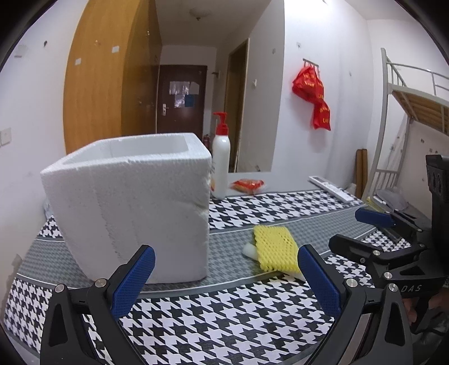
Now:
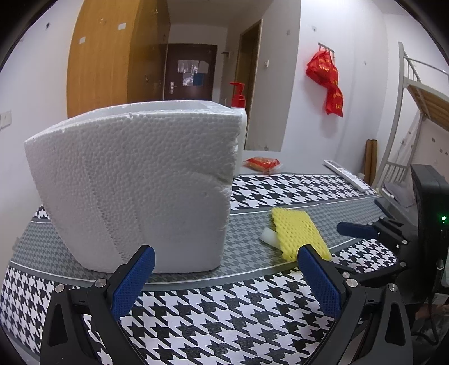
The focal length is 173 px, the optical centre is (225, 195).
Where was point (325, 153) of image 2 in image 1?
[315, 167]
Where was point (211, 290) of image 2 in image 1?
[199, 296]
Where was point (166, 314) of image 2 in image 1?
[161, 317]
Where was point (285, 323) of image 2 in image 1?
[264, 324]
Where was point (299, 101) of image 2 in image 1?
[287, 119]
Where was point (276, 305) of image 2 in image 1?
[256, 308]
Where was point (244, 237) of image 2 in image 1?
[228, 252]
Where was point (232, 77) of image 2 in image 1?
[222, 97]
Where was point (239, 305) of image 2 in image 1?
[223, 308]
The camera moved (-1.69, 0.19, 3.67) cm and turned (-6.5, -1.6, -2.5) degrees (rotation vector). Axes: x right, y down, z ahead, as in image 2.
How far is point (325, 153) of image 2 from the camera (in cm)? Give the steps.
Match in image 1: (315, 167)
Lens distortion: too large to triangulate
Estimated depth ≈ 152.8 cm
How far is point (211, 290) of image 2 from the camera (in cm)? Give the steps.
Match in image 1: (199, 296)
Lens distortion: too large to triangulate
Estimated depth ≈ 16.1 cm
